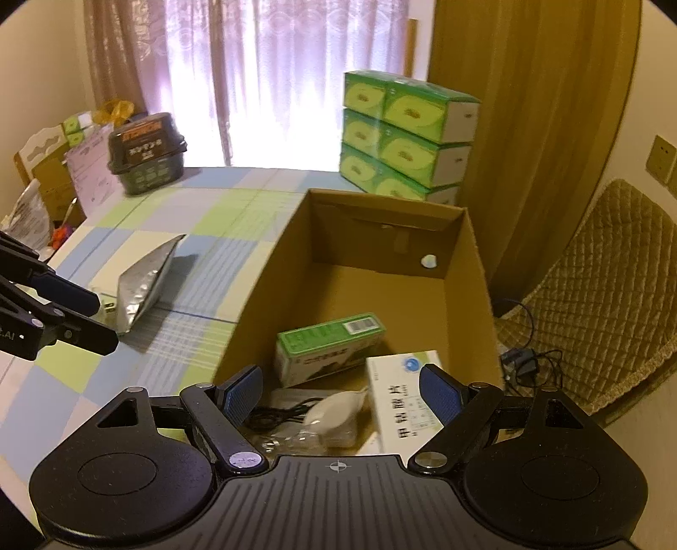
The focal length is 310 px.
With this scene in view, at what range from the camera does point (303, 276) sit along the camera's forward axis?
44.2 centimetres

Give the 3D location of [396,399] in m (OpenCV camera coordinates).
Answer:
(0.053, 0.096, 0.271)

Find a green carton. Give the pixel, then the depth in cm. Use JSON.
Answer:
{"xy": [328, 348], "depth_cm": 30.8}

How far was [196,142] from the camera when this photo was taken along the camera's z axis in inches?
59.05

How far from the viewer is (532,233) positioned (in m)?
0.740

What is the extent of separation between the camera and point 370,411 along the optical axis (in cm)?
31.2

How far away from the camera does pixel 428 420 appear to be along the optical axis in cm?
25.6

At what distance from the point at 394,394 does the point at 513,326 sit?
2.296ft

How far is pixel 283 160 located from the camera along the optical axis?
5.199 ft

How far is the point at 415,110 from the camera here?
17.29 inches

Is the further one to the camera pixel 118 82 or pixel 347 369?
pixel 118 82

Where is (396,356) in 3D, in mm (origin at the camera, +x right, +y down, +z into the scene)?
(58, 63, 303)

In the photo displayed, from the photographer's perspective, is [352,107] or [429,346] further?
[352,107]

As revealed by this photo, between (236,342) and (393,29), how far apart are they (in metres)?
1.441

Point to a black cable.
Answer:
[279, 413]

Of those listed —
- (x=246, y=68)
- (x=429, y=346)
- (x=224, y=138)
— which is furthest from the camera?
(x=224, y=138)

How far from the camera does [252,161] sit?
1595mm

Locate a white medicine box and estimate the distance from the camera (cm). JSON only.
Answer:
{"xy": [402, 398], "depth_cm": 27.2}

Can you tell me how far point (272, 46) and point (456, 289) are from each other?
1.450m

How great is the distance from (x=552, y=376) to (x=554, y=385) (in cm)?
2.3
